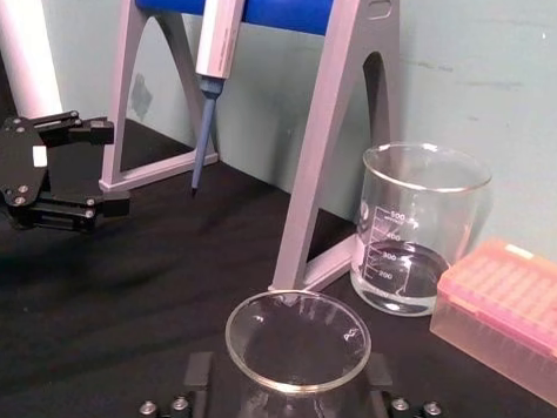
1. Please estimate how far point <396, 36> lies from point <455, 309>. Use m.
0.204 m
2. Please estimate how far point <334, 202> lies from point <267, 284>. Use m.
0.155 m
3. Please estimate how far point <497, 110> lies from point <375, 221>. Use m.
0.131 m
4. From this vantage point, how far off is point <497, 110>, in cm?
36.6 cm
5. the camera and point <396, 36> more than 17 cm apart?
yep
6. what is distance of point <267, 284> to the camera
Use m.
0.402 m
